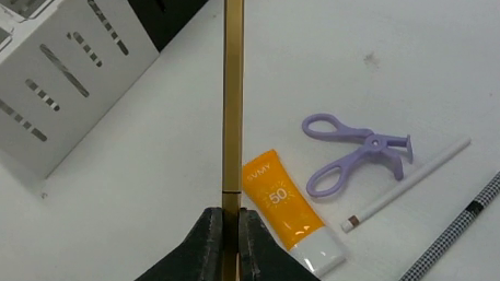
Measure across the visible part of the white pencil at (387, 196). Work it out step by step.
Physical span ≈ 12.7 cm
Edge pixels: (342, 229), (470, 138)
Apparent span = √((470 - 342)² + (229 - 138)²) = 157 px
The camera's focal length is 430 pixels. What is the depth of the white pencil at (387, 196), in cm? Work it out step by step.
Depth = focal length · physical span / apparent span = 430 · 12.7 / 157 = 34.8 cm
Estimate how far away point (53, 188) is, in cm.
44.7
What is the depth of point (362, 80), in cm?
40.3
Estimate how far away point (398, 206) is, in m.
0.338
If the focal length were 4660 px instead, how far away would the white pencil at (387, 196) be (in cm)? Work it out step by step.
Depth = focal length · physical span / apparent span = 4660 · 12.7 / 157 = 377.0 cm
